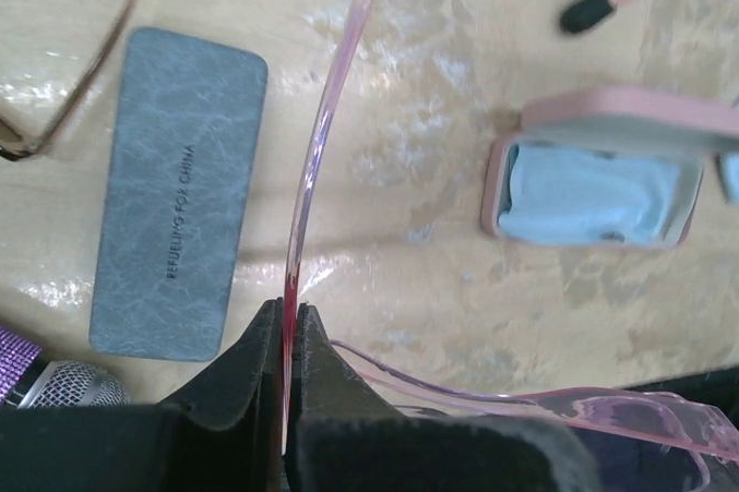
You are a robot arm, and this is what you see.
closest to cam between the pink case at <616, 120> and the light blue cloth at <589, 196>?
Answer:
pink case
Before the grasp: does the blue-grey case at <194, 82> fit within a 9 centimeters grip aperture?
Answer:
Yep
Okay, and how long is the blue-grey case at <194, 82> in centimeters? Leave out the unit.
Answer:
15.7
